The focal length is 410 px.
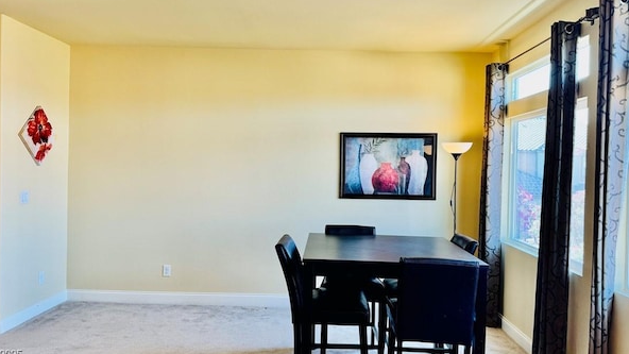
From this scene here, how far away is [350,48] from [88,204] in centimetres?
322

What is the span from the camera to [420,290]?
7.94 ft

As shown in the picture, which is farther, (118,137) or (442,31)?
(118,137)

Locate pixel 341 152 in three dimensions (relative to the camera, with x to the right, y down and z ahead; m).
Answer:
(0.29, -0.26, 4.35)

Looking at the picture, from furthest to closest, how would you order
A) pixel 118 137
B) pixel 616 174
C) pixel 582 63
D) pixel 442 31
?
pixel 118 137, pixel 442 31, pixel 582 63, pixel 616 174

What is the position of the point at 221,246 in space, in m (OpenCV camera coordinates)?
(-0.99, 0.74, 4.38)

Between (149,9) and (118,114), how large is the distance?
1.49m

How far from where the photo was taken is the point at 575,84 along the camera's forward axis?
263 cm

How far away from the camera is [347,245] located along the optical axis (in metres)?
3.13

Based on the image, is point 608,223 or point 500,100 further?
point 500,100

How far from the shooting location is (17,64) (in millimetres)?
3604

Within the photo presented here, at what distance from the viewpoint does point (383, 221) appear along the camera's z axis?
173 inches

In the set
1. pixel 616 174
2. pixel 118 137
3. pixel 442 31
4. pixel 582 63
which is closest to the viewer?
pixel 616 174

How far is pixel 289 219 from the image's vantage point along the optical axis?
4378 mm

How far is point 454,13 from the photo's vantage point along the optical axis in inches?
129

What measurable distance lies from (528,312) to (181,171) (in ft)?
11.5

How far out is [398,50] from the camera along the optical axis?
430 cm

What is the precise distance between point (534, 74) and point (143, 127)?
3.81m

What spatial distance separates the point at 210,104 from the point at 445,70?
2.51 m

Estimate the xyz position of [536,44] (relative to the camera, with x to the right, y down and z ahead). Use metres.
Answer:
(1.84, -1.10, 3.41)

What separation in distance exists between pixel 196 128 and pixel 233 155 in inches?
19.3

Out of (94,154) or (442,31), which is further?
(94,154)

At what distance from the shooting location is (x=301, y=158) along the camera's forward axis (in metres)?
4.37
